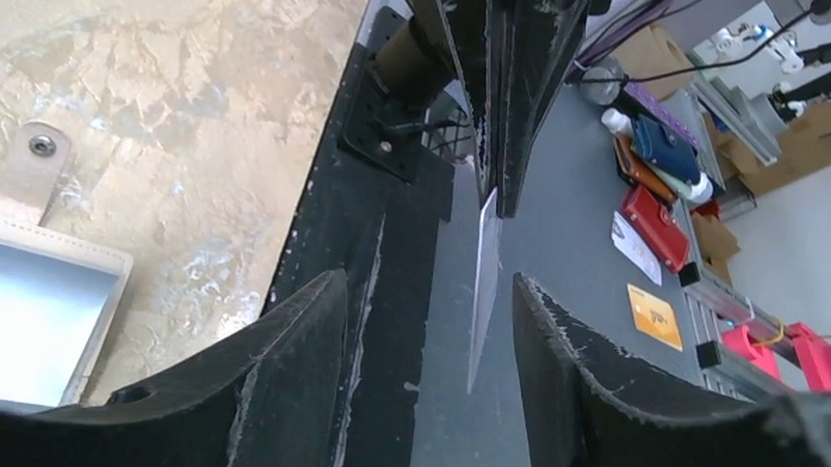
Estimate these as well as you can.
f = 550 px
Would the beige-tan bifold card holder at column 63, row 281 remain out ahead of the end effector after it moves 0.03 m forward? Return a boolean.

True

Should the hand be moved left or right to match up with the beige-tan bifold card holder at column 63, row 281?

Left

